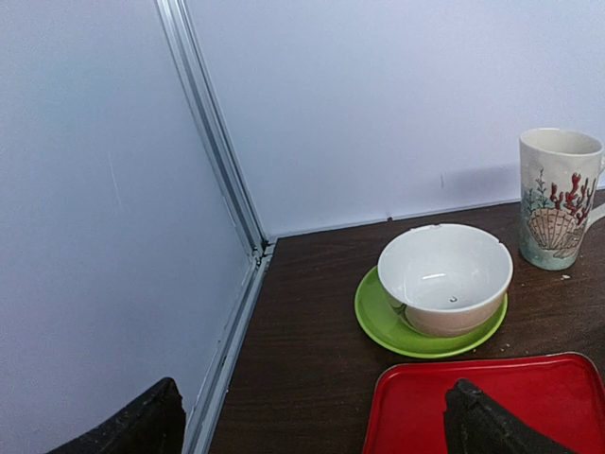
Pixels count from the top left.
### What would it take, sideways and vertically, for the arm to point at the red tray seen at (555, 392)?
190 millimetres right, 97 millimetres down.

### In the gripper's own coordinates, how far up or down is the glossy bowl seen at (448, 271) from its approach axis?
67 millimetres down.

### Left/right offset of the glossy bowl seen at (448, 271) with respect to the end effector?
135 millimetres right.

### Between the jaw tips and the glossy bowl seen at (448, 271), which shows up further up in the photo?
The glossy bowl seen at (448, 271).

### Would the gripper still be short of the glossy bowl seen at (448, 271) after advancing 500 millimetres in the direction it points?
No.

